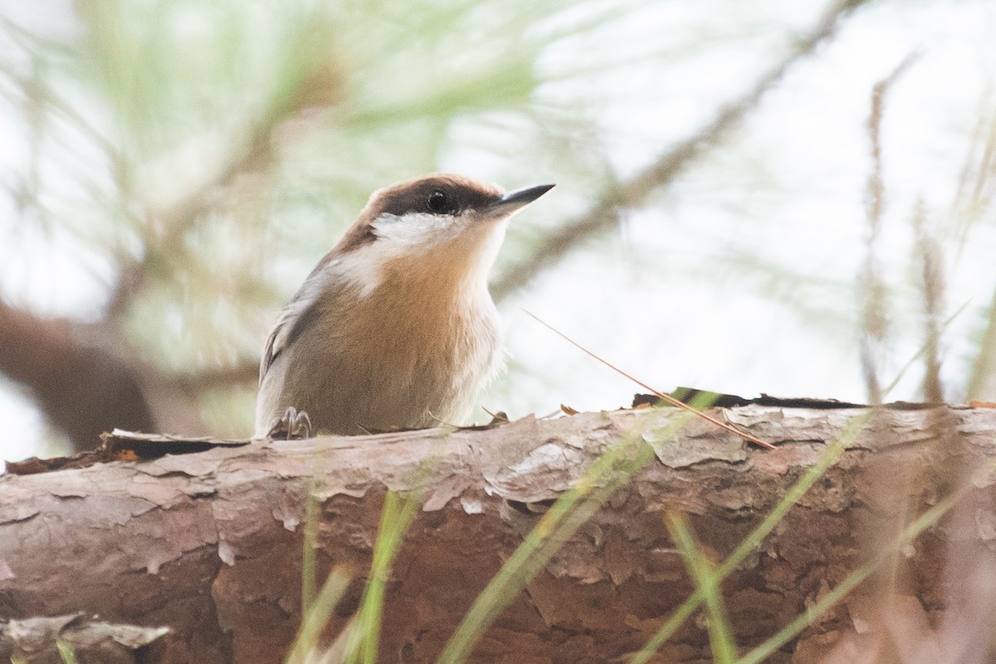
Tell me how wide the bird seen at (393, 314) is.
1.8 in.
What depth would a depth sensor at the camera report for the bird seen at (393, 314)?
12.9 in.
